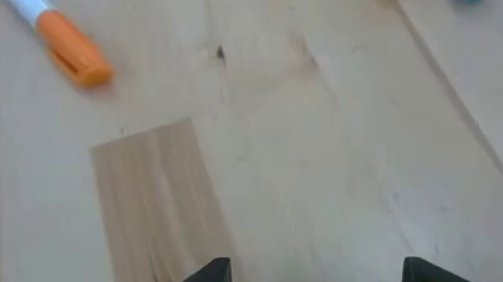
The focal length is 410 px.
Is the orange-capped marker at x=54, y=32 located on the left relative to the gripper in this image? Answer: Yes
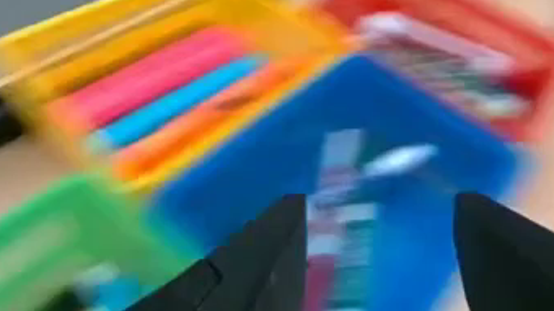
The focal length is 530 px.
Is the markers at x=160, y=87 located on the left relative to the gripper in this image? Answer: Yes
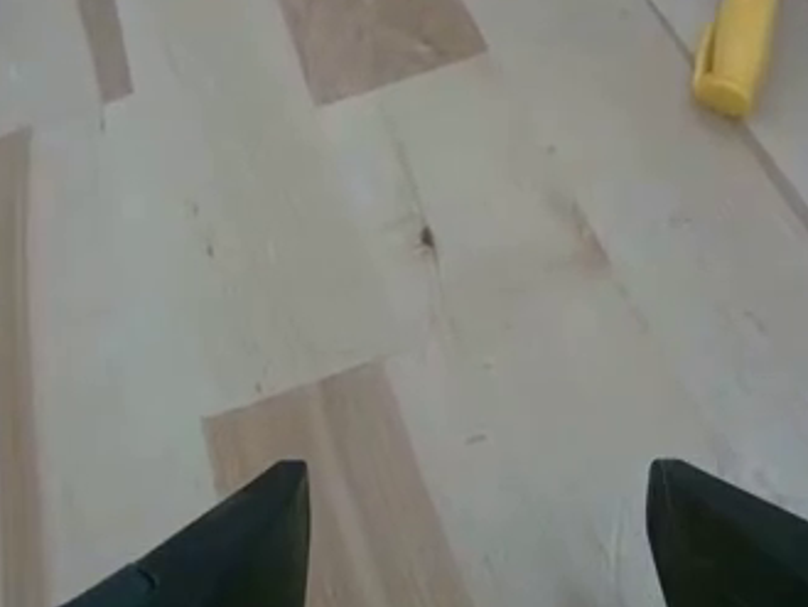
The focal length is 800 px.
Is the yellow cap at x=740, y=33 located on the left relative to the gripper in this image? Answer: No
